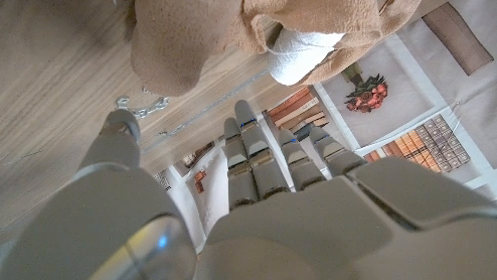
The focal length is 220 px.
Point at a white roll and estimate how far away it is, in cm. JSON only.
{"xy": [300, 50], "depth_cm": 21.7}
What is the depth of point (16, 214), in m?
0.42
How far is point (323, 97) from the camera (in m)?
0.57
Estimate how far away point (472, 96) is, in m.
0.46
